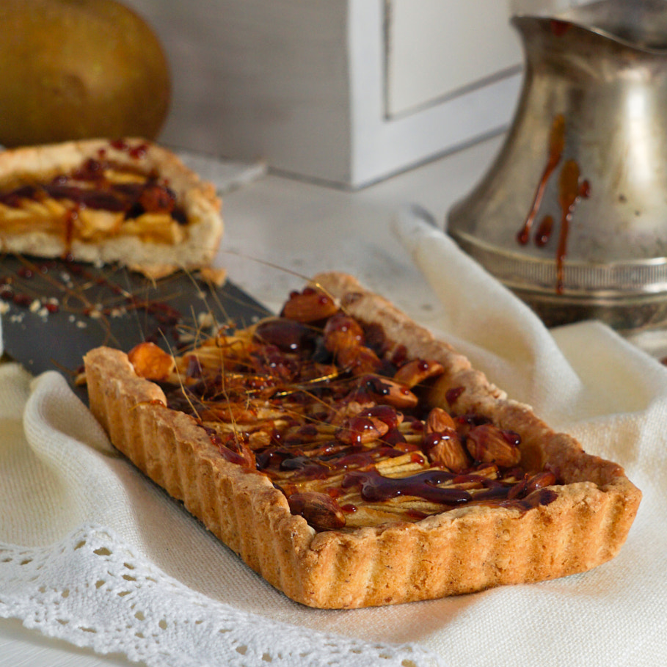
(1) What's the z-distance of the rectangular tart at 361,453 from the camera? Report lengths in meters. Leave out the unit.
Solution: 0.630
